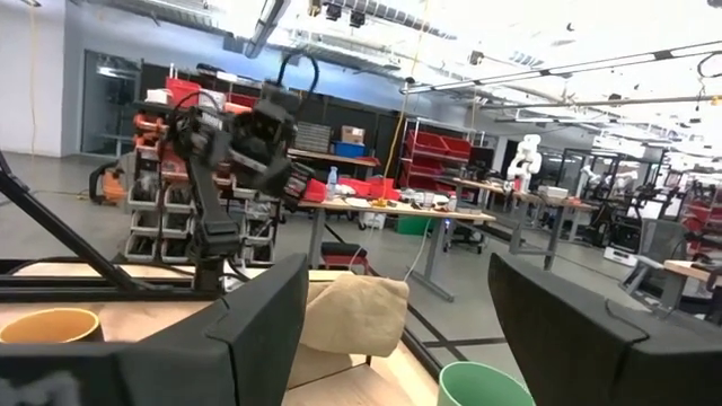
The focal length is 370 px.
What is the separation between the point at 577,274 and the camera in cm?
423.9

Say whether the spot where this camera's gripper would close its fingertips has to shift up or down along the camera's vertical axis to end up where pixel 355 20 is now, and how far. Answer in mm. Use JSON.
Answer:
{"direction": "up", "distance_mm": 2154}

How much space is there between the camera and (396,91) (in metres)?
5.43

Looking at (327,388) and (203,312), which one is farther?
(327,388)

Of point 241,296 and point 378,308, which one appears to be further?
point 378,308

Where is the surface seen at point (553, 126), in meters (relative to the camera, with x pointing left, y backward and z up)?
(-3.022, -5.724, 1.228)

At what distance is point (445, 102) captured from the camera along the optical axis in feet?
18.29

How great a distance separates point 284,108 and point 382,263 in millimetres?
3130

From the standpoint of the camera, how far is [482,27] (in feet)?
13.88

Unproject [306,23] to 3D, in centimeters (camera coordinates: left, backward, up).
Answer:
(71.0, -451.7, 226.8)

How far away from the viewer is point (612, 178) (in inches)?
217.55

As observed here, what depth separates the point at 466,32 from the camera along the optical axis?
4.33 meters

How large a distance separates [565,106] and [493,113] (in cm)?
106.1

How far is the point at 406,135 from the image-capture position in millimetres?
5023

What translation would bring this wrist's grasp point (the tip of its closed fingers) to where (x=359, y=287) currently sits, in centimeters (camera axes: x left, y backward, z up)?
(1.5, -36.7, -9.0)

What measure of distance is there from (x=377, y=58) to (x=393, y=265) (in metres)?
3.08

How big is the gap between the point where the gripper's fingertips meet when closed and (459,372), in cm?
30.0

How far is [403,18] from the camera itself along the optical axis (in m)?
4.00

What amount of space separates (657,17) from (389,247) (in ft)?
11.69

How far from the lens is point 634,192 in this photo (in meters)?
5.42

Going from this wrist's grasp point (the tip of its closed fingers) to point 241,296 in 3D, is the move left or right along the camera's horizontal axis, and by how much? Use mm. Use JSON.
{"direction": "left", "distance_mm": 35}

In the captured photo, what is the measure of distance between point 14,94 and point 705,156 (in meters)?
9.22

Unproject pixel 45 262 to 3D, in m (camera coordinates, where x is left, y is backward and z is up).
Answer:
(0.660, -0.745, -0.121)

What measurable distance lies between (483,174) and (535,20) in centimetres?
176.8

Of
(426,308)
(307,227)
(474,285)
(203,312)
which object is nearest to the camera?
(203,312)

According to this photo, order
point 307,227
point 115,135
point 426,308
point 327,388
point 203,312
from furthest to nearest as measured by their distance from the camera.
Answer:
point 115,135, point 307,227, point 426,308, point 327,388, point 203,312

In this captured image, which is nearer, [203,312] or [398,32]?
[203,312]
